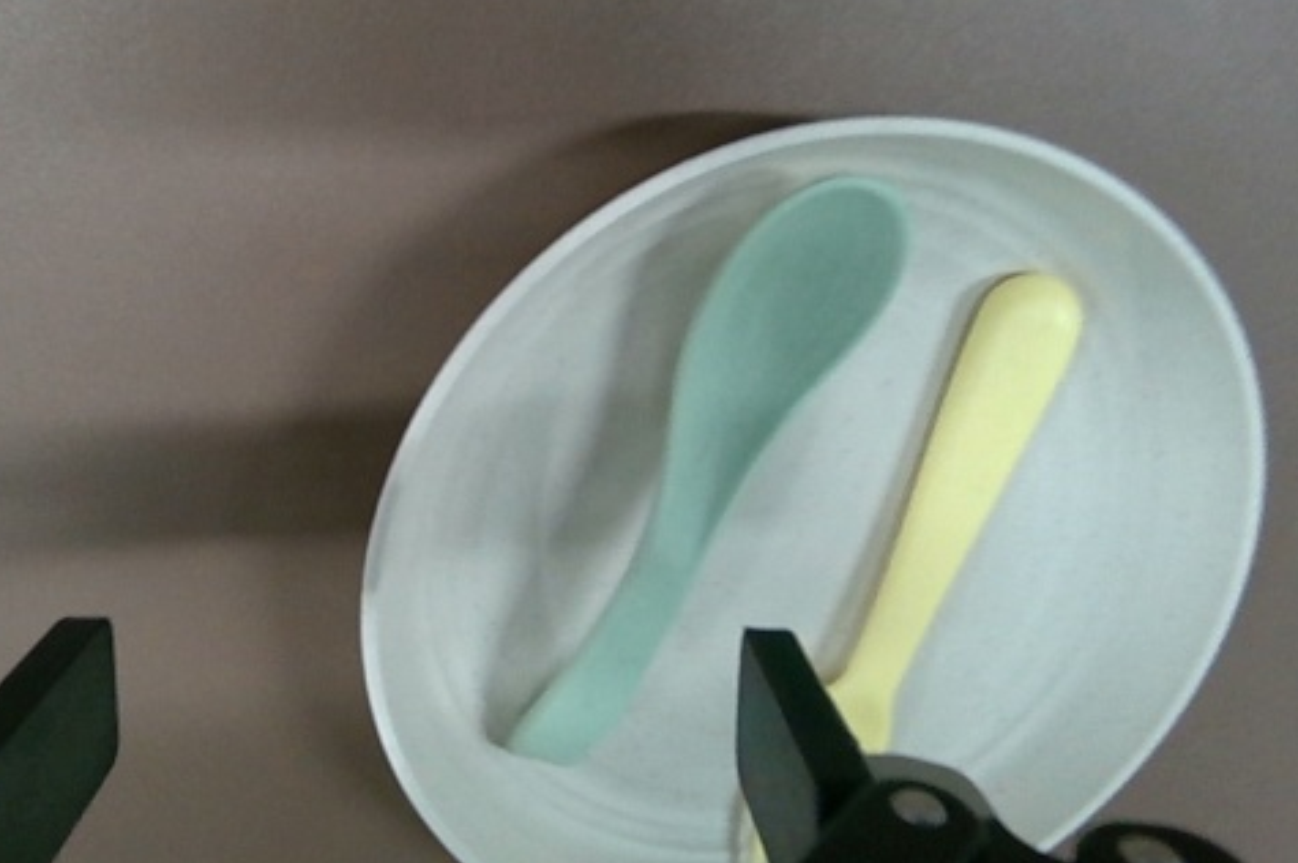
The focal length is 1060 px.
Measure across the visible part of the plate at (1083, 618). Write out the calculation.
Physical size: about 19.7 cm
Edge pixels: (362, 616), (1261, 407)
Apparent size = sqrt((1261 - 362)^2 + (616 - 407)^2) = 923 px
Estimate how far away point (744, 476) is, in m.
0.221
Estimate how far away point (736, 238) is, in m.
0.220
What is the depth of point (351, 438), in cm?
22.3
